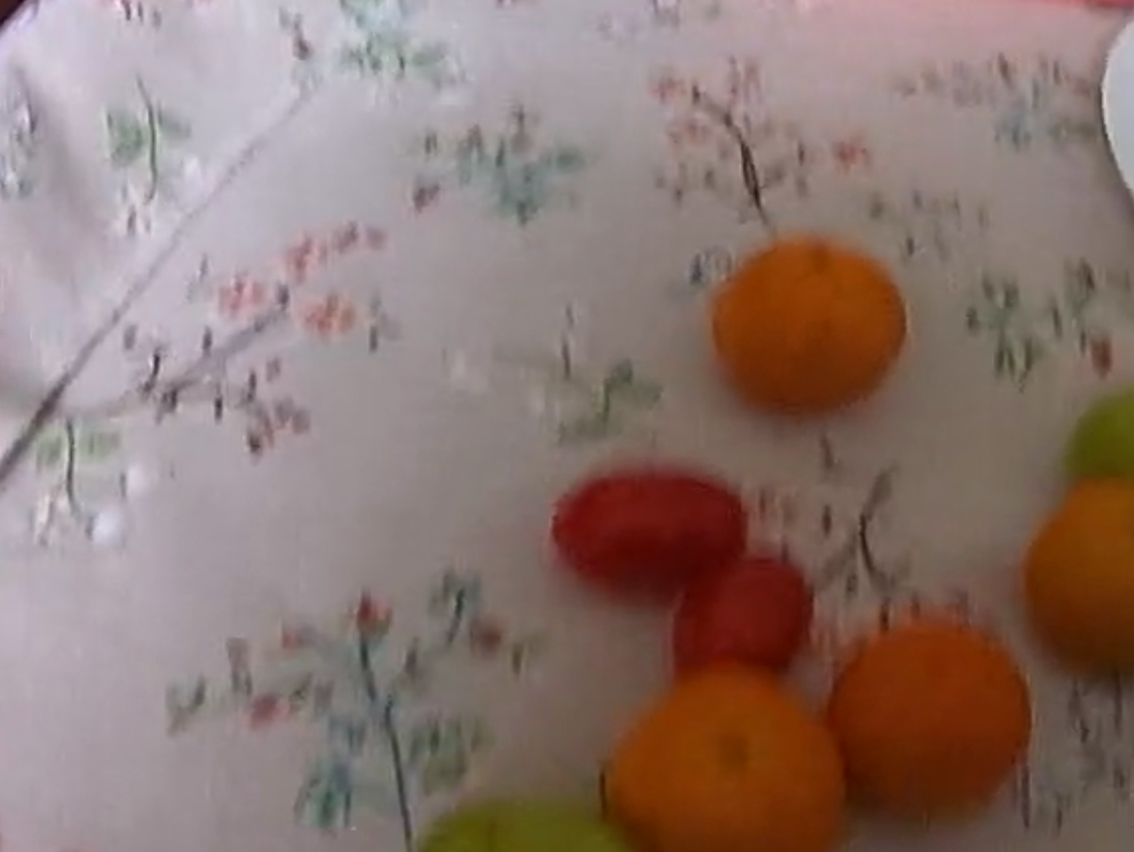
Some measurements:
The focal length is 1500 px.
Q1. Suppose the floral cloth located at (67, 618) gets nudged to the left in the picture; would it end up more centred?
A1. no

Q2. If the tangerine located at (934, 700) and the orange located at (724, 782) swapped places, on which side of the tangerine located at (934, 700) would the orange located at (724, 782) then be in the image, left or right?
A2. right

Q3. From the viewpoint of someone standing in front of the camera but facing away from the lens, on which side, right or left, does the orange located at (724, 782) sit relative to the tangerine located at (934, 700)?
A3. left

